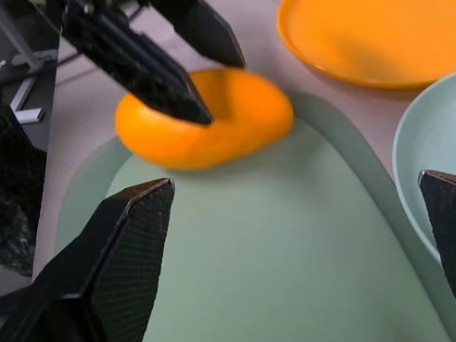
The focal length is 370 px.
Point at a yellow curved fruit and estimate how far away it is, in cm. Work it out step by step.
Pixel: (251, 111)
Edges: (126, 145), (283, 93)
Size in pixels = √((283 − 126)² + (145 − 93)²) = 165 px
Physical size ≈ 10.1 cm
Distance from the camera = focal length × physical size / size in pixels = 370 × 10.1 / 165 = 22.6 cm
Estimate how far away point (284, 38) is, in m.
0.31
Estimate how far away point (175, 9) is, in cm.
21.8
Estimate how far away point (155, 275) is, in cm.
8.6
